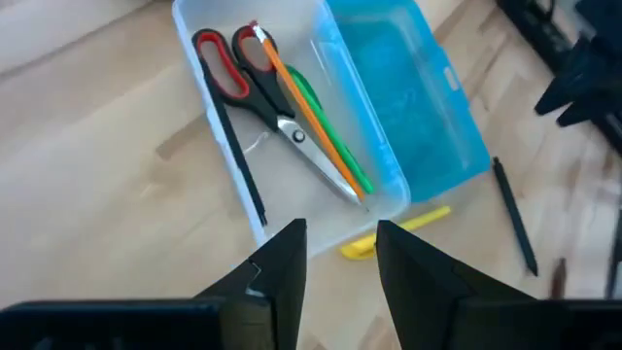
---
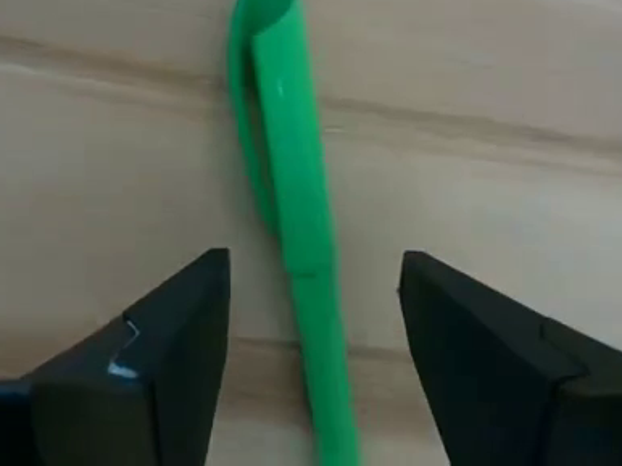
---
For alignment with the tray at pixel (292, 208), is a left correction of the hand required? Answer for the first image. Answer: Yep.
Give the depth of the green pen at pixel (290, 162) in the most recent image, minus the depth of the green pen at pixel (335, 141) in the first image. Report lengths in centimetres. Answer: -17.2 cm.
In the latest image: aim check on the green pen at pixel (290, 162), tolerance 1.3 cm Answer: Nope.
